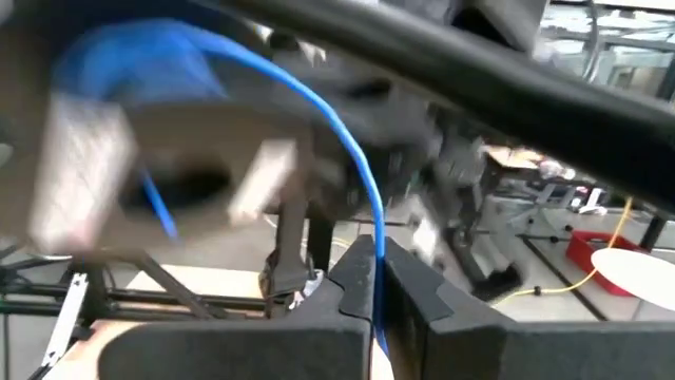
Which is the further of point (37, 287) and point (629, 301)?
point (629, 301)

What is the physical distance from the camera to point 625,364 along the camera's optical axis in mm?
36

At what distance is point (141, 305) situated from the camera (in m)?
0.697

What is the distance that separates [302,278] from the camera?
2.320ft

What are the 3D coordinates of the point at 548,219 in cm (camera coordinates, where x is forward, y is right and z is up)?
(315.0, 190.6, -26.0)

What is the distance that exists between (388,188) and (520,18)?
0.089 meters

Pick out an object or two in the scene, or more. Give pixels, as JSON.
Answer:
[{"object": "thin blue wire", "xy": [367, 179]}]

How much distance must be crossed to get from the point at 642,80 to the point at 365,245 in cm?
438.2

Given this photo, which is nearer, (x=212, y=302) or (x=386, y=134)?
(x=386, y=134)

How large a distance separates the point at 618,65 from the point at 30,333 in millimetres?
4382

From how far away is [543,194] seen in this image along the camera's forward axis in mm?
2941

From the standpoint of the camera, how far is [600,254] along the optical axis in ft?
4.549

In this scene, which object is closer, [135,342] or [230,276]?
[135,342]

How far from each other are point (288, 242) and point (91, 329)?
403 mm

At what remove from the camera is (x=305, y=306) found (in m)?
0.063

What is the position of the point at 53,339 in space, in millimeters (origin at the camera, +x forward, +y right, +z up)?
(583, -503, -256)

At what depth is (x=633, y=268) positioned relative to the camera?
1313 mm

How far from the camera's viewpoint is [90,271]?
62.7 cm
